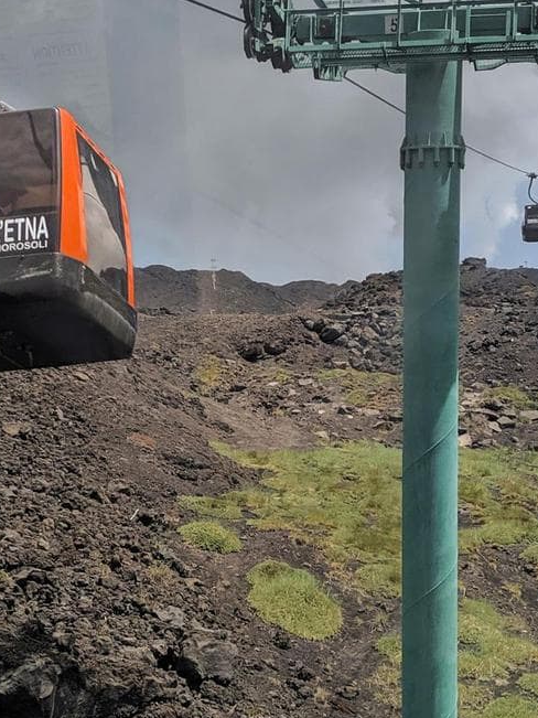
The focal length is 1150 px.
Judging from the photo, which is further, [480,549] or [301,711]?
[480,549]

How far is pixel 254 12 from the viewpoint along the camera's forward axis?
445 inches

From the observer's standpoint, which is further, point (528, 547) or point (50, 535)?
point (528, 547)

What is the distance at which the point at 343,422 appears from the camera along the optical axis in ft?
99.8

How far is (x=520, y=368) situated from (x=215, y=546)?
2080cm

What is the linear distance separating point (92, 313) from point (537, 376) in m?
29.7

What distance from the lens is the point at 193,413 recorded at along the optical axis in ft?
85.6

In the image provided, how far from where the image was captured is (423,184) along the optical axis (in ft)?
37.5

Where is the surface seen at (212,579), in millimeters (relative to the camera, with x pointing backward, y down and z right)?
(-16938, 3190, -825)

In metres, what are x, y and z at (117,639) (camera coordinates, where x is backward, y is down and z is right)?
(-14.58, 3.48, -1.89)

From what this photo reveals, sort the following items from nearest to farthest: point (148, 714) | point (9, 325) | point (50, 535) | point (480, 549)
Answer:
point (9, 325) → point (148, 714) → point (50, 535) → point (480, 549)

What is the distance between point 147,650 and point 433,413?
5.38m

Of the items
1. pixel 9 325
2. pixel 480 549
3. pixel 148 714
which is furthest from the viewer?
pixel 480 549

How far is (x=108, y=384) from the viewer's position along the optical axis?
78.8 feet

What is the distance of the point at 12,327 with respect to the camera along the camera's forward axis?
765 cm

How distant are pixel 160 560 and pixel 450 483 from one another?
20.8 ft

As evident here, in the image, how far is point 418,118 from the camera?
11.5 meters

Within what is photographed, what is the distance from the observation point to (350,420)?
100 ft

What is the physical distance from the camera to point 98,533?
16698mm

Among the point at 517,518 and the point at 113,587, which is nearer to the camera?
the point at 113,587

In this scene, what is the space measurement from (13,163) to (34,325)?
1074mm

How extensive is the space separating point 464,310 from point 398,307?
10.3 ft

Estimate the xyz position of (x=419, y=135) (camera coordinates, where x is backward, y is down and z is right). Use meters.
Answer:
(-11.46, -2.25, 1.51)
